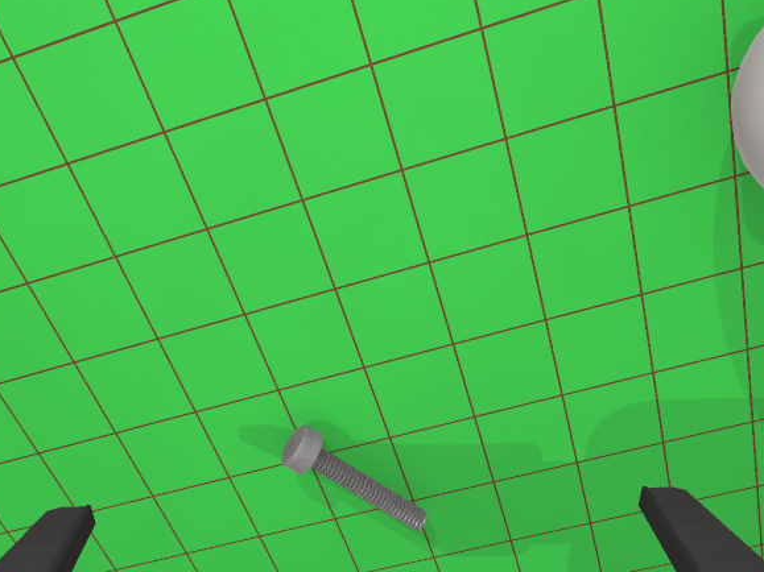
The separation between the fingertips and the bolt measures 2.8 centimeters.
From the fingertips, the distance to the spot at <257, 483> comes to 4.6 centimeters.
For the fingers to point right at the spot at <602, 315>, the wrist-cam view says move up.
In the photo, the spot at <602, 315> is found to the right of the gripper.
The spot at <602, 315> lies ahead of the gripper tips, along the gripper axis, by 2.9 centimeters.
